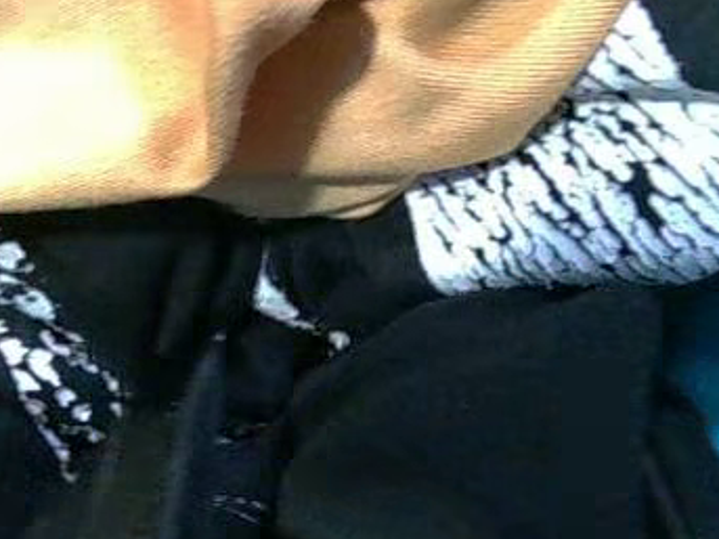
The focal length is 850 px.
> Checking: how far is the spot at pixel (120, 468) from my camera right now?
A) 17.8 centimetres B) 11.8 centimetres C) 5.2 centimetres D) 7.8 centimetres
D
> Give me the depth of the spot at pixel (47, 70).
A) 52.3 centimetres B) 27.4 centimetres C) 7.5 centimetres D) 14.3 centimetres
C
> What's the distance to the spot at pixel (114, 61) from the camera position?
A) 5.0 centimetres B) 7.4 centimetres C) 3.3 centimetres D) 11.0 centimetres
B
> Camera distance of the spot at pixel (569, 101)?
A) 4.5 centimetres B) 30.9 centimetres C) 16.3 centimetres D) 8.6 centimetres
D
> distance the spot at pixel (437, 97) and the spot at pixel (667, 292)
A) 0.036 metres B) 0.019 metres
A
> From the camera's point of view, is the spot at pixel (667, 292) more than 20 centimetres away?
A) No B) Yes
A
